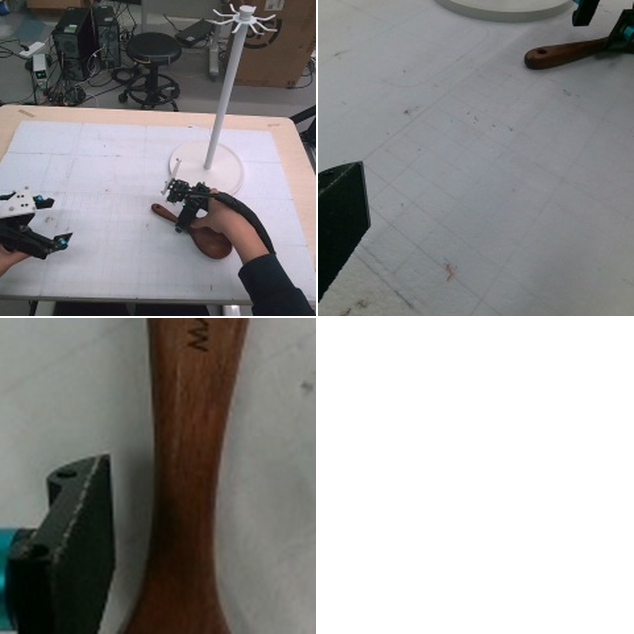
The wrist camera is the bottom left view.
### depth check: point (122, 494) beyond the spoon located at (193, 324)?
yes

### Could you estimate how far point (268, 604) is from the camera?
That's 117 mm.

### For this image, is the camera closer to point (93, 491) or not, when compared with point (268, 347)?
yes

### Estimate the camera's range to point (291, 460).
Around 111 mm.

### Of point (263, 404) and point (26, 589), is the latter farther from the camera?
no

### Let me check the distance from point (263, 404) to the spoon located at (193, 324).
29 mm or so.

